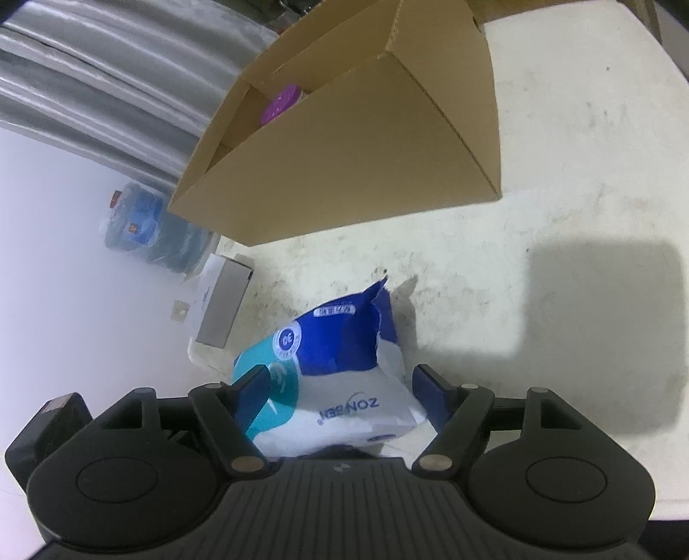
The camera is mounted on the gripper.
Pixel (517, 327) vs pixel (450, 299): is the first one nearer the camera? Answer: yes
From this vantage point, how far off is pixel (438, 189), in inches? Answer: 7.0 in
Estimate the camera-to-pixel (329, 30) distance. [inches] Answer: 10.3 in
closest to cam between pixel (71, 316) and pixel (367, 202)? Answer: pixel (367, 202)
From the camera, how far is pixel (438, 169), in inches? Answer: 6.2 in
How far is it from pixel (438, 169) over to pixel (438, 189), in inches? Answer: 0.8 in
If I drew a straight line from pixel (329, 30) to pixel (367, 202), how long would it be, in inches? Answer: 9.1 in
